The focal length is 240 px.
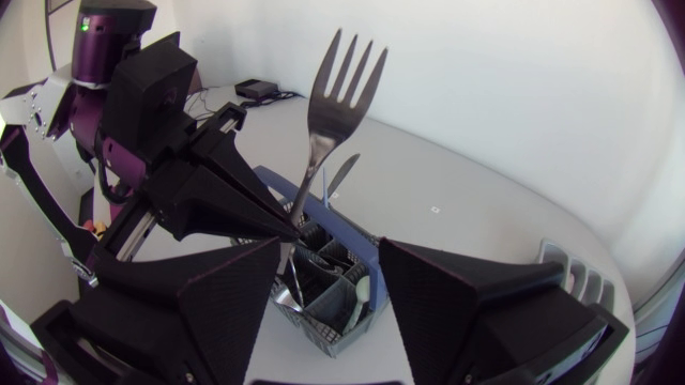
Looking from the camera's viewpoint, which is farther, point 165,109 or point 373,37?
point 373,37

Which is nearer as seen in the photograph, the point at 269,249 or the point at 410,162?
the point at 269,249

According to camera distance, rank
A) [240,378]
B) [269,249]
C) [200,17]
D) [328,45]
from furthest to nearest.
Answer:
[200,17] → [328,45] → [269,249] → [240,378]

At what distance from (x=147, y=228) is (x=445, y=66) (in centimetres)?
72.3

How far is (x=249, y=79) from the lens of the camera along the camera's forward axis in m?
1.196

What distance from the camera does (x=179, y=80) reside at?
4.11 inches

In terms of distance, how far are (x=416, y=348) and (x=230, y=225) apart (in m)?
0.120

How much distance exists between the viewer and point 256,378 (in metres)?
0.261

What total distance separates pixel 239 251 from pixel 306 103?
39.17 inches

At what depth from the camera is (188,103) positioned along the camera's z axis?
118.0 cm

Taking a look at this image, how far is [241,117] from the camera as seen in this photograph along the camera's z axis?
0.194 m

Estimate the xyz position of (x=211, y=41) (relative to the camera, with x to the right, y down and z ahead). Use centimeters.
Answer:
(-89.1, -102.5, 141.4)

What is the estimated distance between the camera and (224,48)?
134.3 cm

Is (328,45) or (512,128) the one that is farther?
(328,45)

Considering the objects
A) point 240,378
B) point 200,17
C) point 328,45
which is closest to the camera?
point 240,378

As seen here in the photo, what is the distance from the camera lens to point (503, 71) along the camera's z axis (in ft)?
1.528

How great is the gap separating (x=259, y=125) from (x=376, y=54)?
0.489 meters

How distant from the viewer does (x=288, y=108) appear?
38.26 inches

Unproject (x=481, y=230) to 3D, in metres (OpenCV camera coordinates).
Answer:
(0.327, 0.111, 0.459)

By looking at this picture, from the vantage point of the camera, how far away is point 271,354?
29.5 centimetres

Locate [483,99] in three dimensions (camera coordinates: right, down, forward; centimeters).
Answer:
(41.2, -22.1, 55.0)

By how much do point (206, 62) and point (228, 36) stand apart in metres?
0.557

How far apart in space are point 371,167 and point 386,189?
0.305 feet
